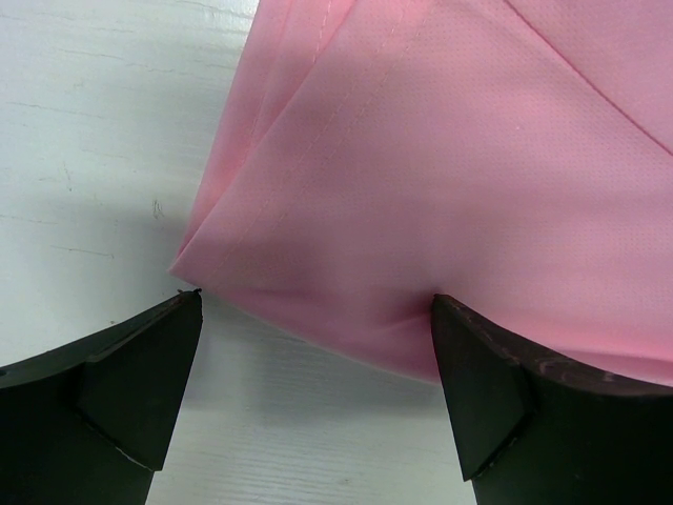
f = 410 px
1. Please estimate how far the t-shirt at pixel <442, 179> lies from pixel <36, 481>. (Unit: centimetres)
12.5
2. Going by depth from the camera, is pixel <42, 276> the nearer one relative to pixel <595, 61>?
No.
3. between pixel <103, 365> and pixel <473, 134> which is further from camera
pixel <473, 134>
